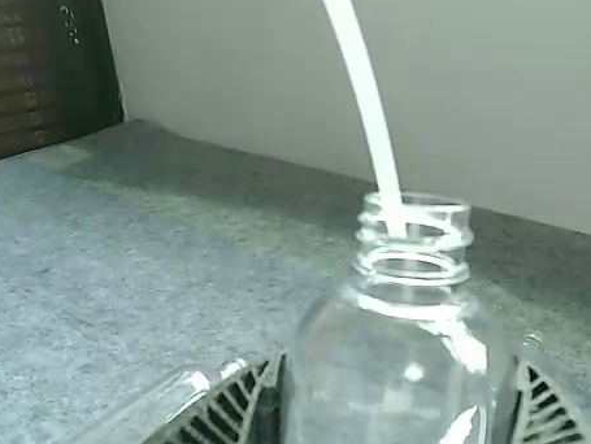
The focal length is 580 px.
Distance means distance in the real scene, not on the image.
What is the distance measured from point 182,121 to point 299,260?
0.344 metres

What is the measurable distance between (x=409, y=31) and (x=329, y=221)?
16.9cm

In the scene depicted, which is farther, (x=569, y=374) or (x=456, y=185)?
(x=456, y=185)

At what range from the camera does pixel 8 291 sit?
1.371 feet

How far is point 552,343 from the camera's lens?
12.84 inches

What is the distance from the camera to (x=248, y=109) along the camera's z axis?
2.078 feet

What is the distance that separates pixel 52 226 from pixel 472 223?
13.66 inches

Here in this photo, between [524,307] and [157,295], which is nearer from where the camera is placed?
[524,307]

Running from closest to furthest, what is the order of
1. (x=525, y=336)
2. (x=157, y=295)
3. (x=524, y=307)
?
(x=525, y=336) < (x=524, y=307) < (x=157, y=295)

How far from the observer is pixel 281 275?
413 mm

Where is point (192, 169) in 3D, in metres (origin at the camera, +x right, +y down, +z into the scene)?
(-0.104, -0.053, 0.611)

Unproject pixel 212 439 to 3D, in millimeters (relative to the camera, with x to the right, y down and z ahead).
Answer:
(-14, 38, 101)

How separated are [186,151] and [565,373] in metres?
0.475

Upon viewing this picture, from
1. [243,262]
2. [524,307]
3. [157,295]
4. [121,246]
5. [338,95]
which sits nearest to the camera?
[524,307]

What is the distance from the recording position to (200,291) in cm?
40.2

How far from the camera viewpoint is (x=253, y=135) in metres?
0.642

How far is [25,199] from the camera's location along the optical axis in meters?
0.564

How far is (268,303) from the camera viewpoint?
0.383 metres

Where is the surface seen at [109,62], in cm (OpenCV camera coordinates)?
(-22.1, -18.9, 73.6)

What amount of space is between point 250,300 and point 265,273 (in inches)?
1.33

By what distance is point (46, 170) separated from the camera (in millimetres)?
628

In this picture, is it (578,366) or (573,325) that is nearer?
(578,366)

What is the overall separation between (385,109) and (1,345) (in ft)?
1.147
